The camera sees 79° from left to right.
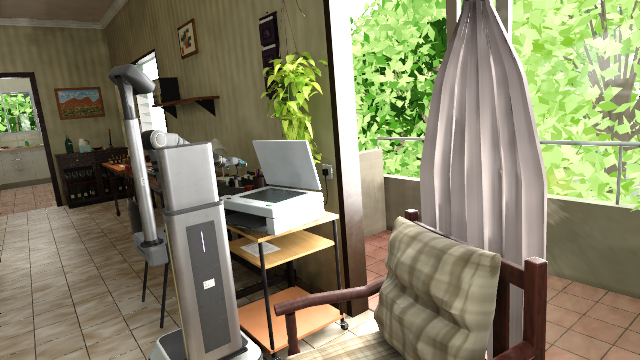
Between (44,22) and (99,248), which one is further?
(44,22)

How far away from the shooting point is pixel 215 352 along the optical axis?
1.671m

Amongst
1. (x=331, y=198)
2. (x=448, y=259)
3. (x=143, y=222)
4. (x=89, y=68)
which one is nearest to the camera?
(x=448, y=259)

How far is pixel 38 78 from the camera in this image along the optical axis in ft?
20.136

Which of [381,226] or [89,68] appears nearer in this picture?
[381,226]

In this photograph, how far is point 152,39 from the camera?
15.119ft

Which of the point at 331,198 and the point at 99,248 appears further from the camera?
the point at 99,248

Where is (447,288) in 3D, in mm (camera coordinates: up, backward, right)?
(-319, -1149, 374)

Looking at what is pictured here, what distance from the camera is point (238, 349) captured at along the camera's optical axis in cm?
173.6

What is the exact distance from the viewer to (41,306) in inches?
114.59

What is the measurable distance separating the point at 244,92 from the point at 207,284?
178.5 centimetres

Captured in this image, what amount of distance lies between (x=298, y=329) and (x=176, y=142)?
3.877 feet

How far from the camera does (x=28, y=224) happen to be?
5.447 metres

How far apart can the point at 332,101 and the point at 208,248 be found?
1058 mm

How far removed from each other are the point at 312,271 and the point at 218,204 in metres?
1.260

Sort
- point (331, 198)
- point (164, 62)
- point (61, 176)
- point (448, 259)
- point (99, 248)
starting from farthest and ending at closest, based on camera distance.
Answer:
point (61, 176)
point (164, 62)
point (99, 248)
point (331, 198)
point (448, 259)

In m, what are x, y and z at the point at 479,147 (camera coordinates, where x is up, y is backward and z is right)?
(0.121, -1.456, 0.594)

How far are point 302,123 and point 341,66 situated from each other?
1.259 ft

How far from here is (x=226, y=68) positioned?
3184 millimetres

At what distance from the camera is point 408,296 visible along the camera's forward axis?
1346 mm

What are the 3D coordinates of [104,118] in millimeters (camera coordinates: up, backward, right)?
(1060, -6741, -3713)

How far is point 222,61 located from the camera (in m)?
3.220

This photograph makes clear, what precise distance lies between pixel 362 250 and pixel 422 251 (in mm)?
1138
